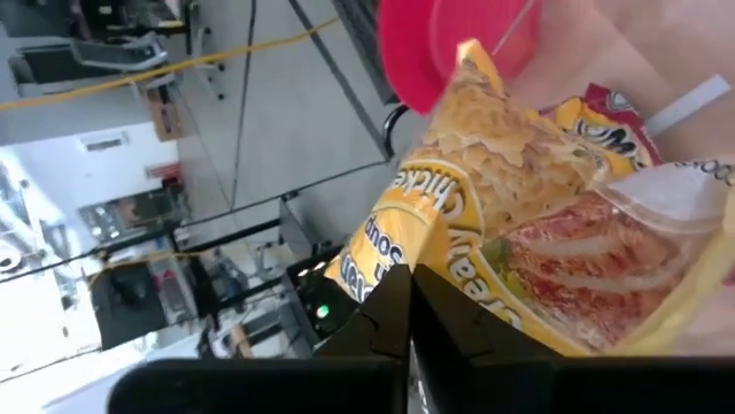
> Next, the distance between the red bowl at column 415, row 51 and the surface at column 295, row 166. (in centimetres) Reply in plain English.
A straight line from the red bowl at column 415, row 51 to the surface at column 295, row 166 would be 244 centimetres long.
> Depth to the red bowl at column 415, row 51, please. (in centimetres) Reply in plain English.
From the viewpoint of this photo, the red bowl at column 415, row 51 is 29 centimetres away.
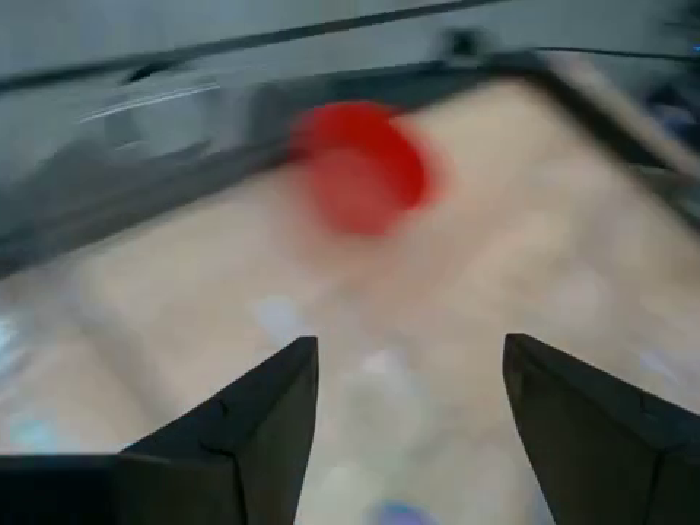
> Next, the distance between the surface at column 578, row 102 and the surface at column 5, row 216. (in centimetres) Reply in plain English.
A straight line from the surface at column 578, row 102 to the surface at column 5, row 216 would be 66 centimetres long.
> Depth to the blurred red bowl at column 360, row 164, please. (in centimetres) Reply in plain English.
From the viewpoint of this photo, the blurred red bowl at column 360, row 164 is 41 centimetres away.
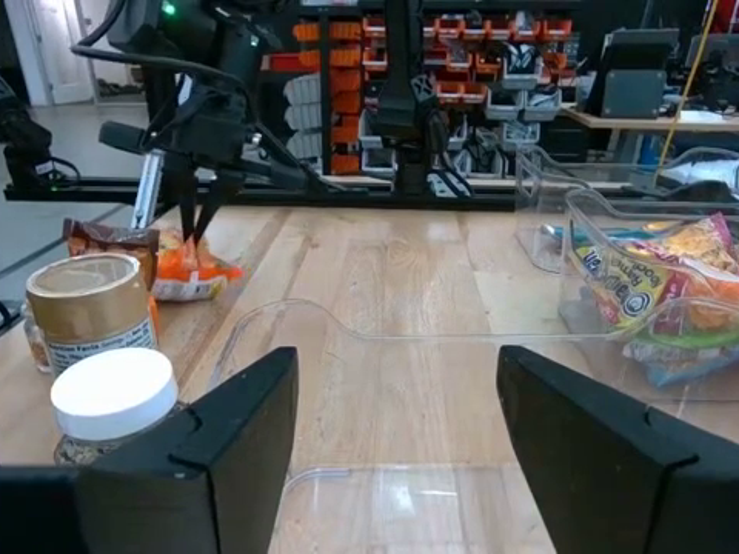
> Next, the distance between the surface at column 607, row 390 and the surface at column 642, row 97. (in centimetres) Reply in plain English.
A straight line from the surface at column 607, row 390 to the surface at column 642, row 97 would be 265 centimetres long.
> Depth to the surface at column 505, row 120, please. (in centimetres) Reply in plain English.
From the viewpoint of this photo, the surface at column 505, row 120 is 283 centimetres away.
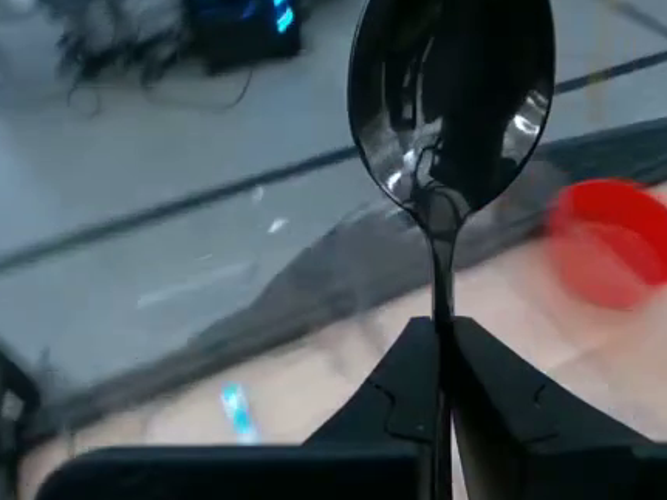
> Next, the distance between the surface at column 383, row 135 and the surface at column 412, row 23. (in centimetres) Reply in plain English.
A straight line from the surface at column 383, row 135 to the surface at column 412, row 23 would be 2 centimetres long.
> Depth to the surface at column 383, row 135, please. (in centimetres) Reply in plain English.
From the viewpoint of this photo, the surface at column 383, row 135 is 10 centimetres away.
